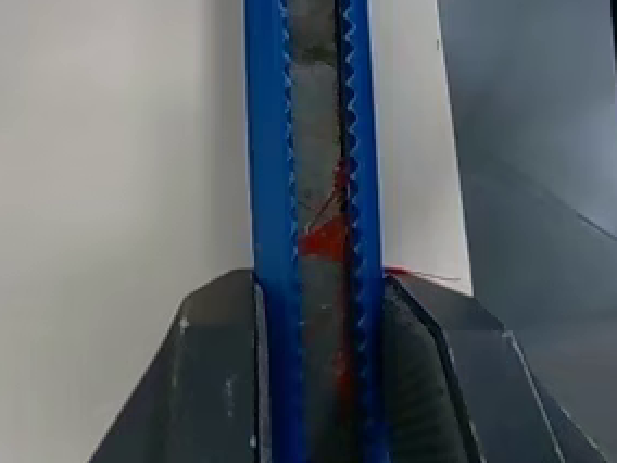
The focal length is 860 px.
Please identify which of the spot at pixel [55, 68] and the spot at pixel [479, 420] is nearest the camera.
spot at pixel [479, 420]
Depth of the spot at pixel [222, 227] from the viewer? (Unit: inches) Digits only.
4.3
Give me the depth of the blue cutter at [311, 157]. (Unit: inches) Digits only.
3.9
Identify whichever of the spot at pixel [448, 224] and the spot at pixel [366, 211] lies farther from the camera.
spot at pixel [448, 224]
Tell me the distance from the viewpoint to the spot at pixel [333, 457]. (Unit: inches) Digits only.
3.7
